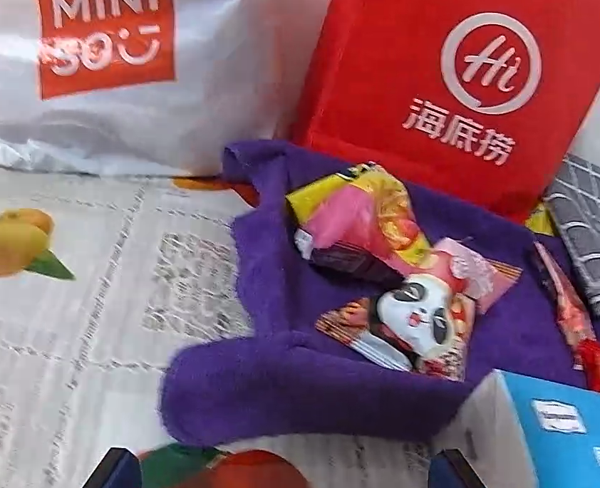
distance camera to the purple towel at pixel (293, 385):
153mm
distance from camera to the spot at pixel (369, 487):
156mm
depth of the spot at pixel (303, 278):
246mm
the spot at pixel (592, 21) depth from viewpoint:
265mm
